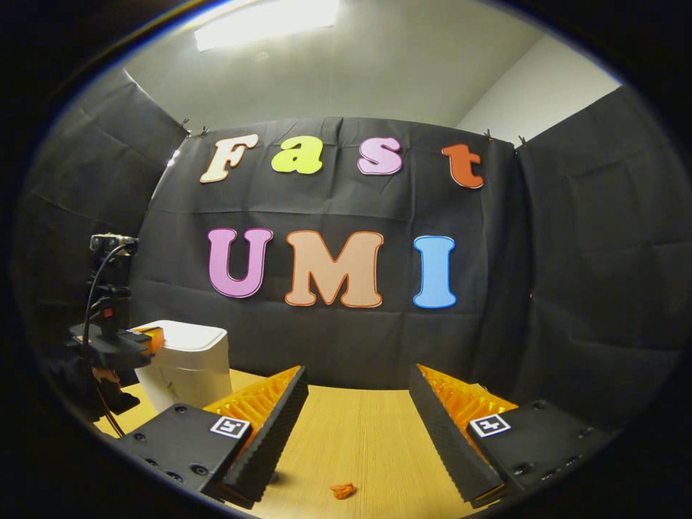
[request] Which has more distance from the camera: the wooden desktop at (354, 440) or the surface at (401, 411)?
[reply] surface at (401, 411)
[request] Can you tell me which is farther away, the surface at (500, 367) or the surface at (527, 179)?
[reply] surface at (527, 179)
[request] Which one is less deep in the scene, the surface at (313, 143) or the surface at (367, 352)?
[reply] surface at (367, 352)
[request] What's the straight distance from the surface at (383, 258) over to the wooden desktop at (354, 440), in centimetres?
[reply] 66.6
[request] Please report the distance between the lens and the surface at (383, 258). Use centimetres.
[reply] 84.0
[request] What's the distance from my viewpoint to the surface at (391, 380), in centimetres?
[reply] 75.1
